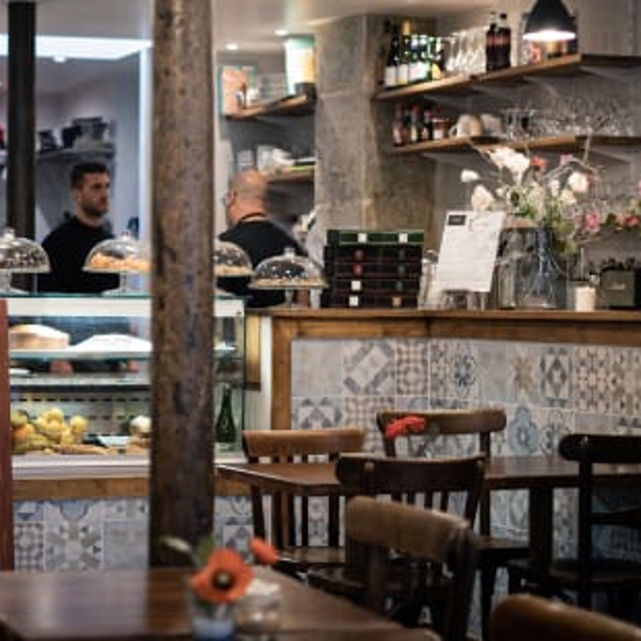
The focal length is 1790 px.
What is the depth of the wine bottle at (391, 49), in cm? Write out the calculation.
Opposite edges: (391, 20), (390, 87)
Physical size ~ 38.3 cm
Size in the image = sqrt((391 - 390)**2 + (87 - 20)**2) = 67 px
Depth = focal length * physical size / size in the image = 1790 * 38.3 / 67 = 1023.2 cm
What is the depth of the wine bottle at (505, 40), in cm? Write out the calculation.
Opposite edges: (504, 13), (504, 68)
Physical size ~ 28.4 cm
Size in the image = 68 - 13 = 55 px
Depth = focal length * physical size / size in the image = 1790 * 28.4 / 55 = 924.3 cm
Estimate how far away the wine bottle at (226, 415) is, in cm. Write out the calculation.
Opposite edges: (226, 386), (226, 444)
Physical size ~ 20.7 cm
Size in the image = 444 - 386 = 58 px
Depth = focal length * physical size / size in the image = 1790 * 20.7 / 58 = 638.8 cm
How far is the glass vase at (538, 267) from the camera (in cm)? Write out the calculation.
Opposite edges: (541, 226), (541, 309)
Physical size ~ 32.2 cm
Size in the image = 309 - 226 = 83 px
Depth = focal length * physical size / size in the image = 1790 * 32.2 / 83 = 694.4 cm
